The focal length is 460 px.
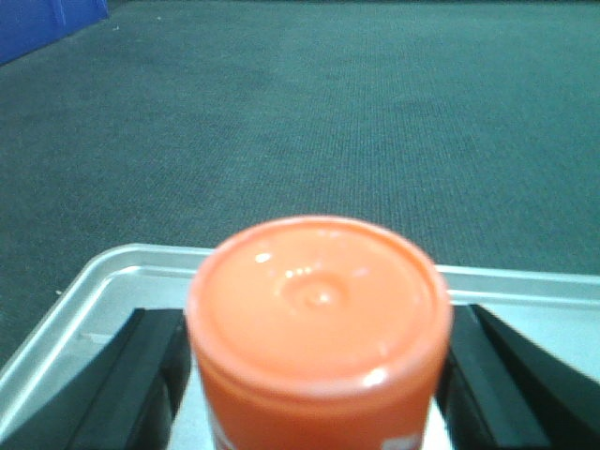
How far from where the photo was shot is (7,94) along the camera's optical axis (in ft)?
1.294

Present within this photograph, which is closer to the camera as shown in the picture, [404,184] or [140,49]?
[404,184]

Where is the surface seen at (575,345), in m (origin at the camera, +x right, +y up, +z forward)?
(0.098, -0.048, 0.167)

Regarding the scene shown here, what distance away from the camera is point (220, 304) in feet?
0.265

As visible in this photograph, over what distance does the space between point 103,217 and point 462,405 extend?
0.696 feet

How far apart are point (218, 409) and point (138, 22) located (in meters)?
0.641

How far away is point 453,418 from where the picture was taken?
8.1cm

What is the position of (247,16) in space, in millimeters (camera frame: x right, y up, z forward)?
(-75, 268, 642)

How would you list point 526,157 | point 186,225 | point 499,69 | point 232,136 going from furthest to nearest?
point 499,69 → point 232,136 → point 526,157 → point 186,225

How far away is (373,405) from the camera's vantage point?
0.226ft

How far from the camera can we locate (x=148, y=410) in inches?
2.85

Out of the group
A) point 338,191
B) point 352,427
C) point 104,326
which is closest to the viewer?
point 352,427

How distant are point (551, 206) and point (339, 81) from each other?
0.228 meters

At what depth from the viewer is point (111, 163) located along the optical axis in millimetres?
290

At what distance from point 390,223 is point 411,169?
59 millimetres

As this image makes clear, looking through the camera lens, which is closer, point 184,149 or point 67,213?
point 67,213

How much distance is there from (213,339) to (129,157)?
0.813ft

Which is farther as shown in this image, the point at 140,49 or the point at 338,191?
the point at 140,49

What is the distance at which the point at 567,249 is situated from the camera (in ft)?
0.703

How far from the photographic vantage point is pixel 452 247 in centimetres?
21.7

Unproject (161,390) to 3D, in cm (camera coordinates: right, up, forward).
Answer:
(-2.4, -3.1, 8.0)

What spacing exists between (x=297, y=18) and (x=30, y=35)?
323 millimetres

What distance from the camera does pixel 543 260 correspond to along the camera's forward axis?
8.23 inches
